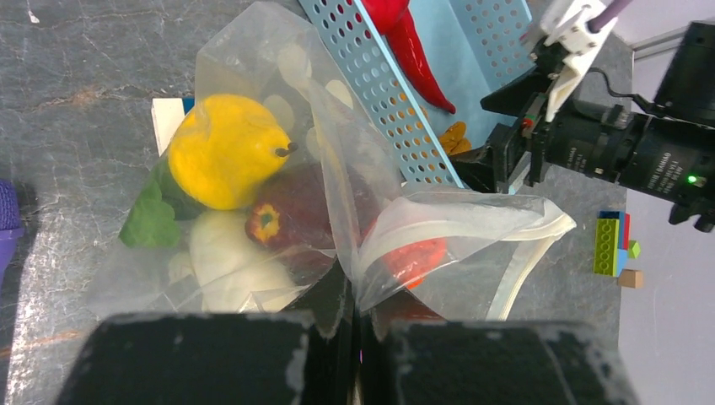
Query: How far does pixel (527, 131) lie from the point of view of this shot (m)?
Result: 0.279 metres
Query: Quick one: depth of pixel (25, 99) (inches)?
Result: 9.5 inches
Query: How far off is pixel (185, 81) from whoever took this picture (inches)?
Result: 11.5 inches
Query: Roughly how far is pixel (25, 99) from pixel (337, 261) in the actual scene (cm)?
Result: 26.6 centimetres
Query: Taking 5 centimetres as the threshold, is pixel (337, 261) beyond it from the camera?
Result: Yep
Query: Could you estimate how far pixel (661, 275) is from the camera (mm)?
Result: 654 millimetres
